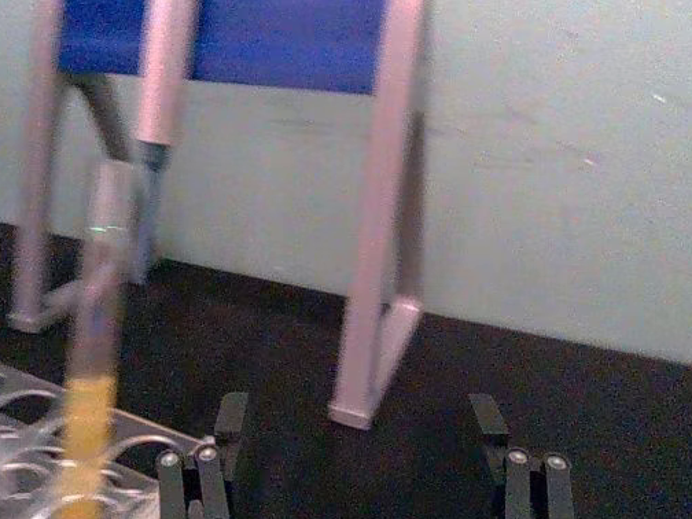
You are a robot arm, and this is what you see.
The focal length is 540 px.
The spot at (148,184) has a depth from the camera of 36.2 cm.
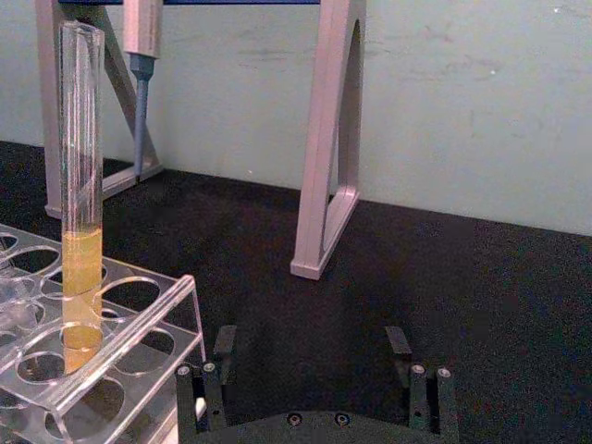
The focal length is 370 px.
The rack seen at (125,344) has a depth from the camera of 14.5 cm.
